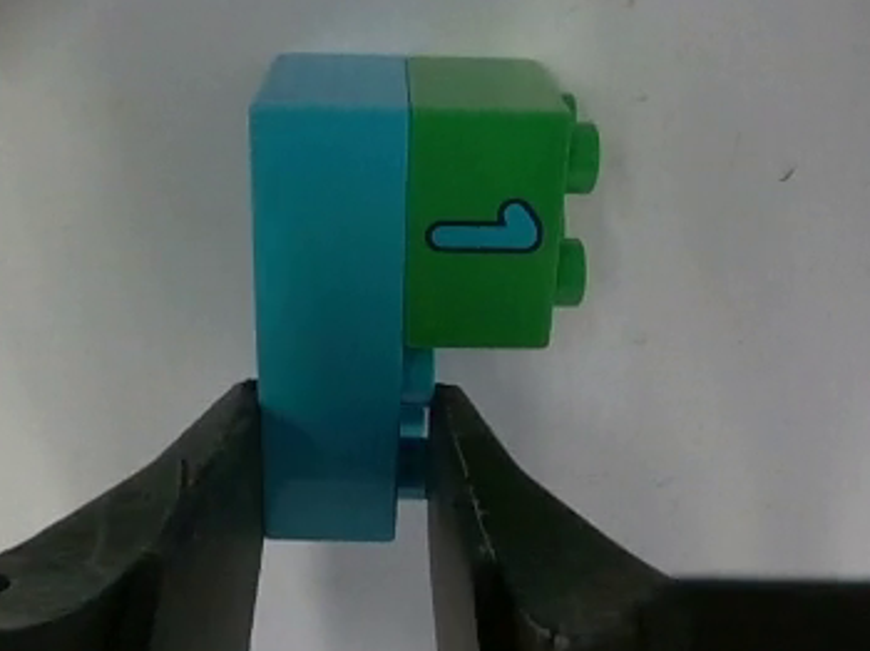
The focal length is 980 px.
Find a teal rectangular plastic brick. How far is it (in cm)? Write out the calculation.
Position in the image: (329, 118)
Endpoints: (257, 301), (404, 295)
Span in the image = √((404 - 257)² + (301 - 295)²) = 147 px
Real span ≈ 1.8 cm
Depth = focal length × real span / span in the image = 980 × 1.8 / 147 = 12.0 cm
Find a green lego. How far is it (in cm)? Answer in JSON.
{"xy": [500, 147], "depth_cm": 11.5}
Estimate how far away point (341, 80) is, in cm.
12.5
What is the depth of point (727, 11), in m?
0.139
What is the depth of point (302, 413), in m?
0.130
